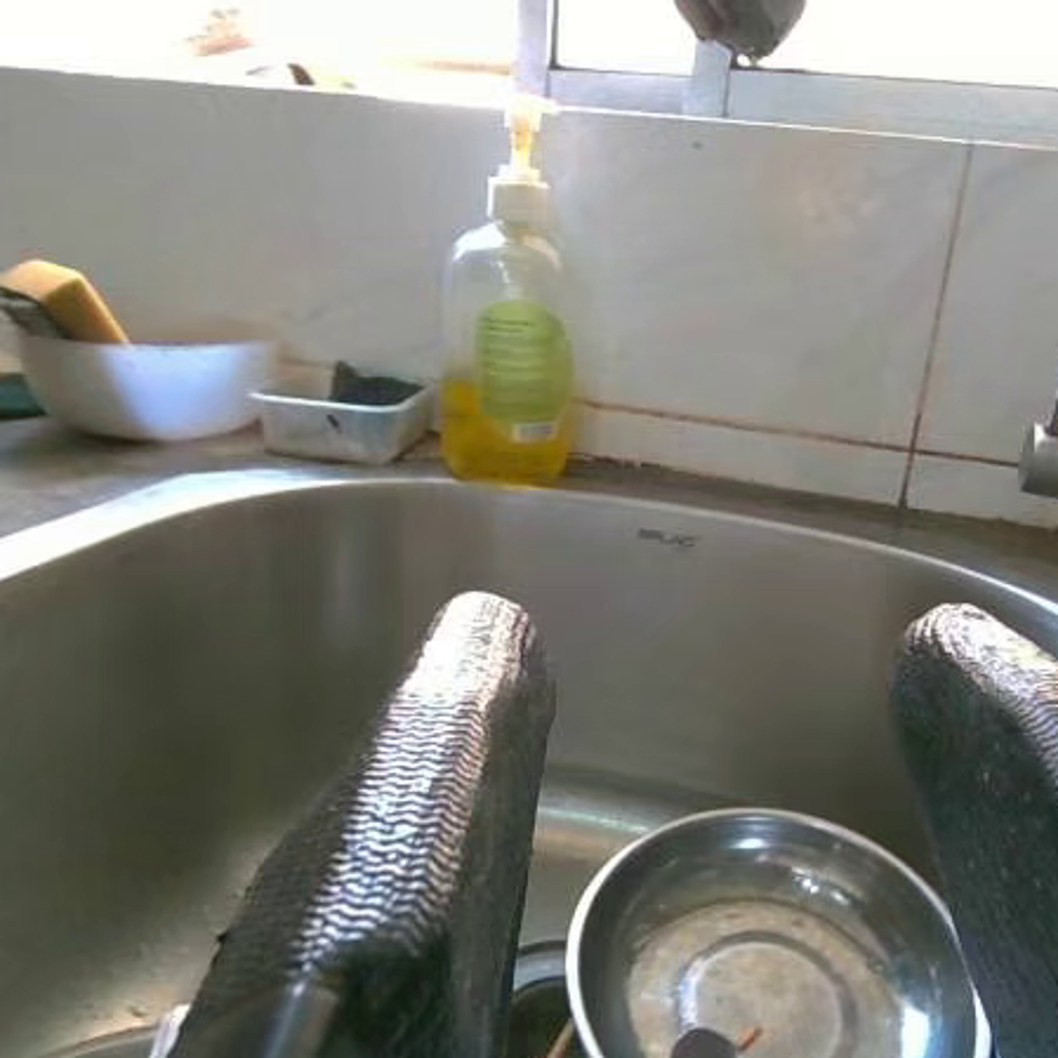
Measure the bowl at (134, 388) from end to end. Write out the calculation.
True span ~ 11.9 cm
Edge pixels: (30, 386), (254, 392)
Span in pixels = sqrt((254 - 30)**2 + (392 - 386)**2) = 224 px
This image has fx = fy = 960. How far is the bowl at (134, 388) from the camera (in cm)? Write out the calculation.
Distance = focal length * true span / span in pixels = 960 * 11.9 / 224 = 51.0 cm
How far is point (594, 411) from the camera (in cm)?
56.3
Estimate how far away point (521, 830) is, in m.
0.080
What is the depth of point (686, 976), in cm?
41.1
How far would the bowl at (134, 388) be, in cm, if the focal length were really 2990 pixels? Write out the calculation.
Distance = focal length * true span / span in pixels = 2990 * 11.9 / 224 = 158.8 cm
